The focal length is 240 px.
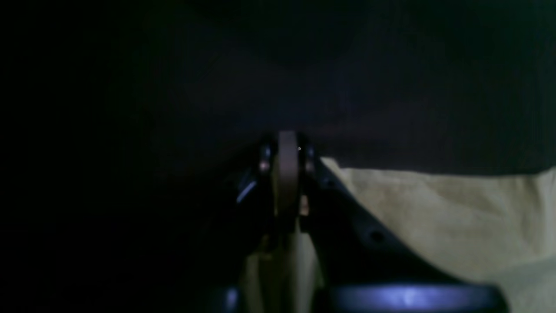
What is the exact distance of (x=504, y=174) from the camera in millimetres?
152

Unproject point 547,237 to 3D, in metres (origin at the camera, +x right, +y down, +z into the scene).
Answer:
(0.166, 0.049, 0.144)

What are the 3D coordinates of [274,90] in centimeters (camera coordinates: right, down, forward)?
(-0.5, -3.9, 13.2)

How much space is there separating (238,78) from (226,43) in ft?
0.070

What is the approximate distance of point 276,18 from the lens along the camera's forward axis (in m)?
0.136

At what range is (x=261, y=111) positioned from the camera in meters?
0.130

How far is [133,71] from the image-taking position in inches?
4.78

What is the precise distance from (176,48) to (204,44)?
0.59 inches

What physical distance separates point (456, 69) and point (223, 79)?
14.8cm

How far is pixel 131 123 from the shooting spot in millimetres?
118

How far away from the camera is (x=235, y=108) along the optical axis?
0.419 feet

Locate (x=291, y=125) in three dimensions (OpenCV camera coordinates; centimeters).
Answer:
(0.5, -1.9, 13.2)

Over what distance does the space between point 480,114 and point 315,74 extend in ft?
0.370

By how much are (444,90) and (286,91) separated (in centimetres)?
10.3

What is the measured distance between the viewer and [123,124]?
0.386ft

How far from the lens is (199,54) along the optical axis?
127 millimetres

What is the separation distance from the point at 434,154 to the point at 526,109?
0.260ft

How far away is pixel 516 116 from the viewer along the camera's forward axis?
0.156m
